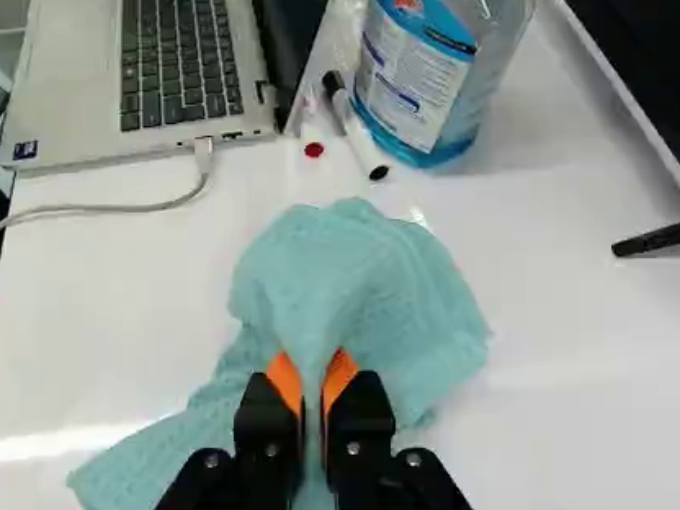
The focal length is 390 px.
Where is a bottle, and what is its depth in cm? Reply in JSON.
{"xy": [450, 0], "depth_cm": 21.4}
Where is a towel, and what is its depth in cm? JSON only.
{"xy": [334, 277], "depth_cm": 17.2}
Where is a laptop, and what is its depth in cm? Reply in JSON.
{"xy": [164, 44], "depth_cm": 36.3}
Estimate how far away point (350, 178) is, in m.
0.313
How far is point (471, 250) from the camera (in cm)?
28.6
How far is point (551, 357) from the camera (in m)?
0.252
